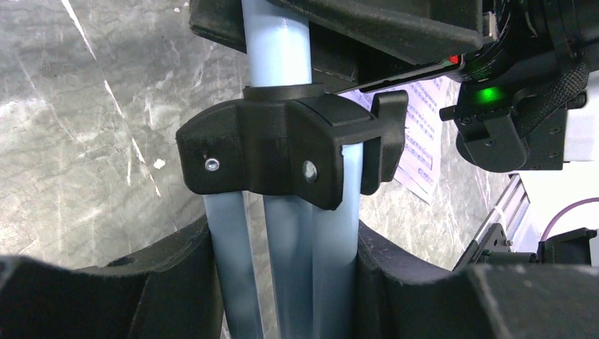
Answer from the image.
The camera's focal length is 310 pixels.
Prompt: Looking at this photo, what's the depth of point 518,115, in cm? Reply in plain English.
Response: Measured from the camera, point 518,115 is 19 cm away.

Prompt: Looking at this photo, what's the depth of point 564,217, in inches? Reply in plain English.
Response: Along the camera's viewing axis, point 564,217 is 23 in out.

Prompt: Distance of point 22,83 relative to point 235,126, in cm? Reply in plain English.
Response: Straight-line distance, point 235,126 to point 22,83: 16 cm.

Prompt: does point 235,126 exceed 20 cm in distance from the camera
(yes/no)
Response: No.

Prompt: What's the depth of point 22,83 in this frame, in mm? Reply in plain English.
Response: The z-distance from the camera to point 22,83 is 165 mm.

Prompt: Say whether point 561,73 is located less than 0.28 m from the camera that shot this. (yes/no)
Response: Yes.

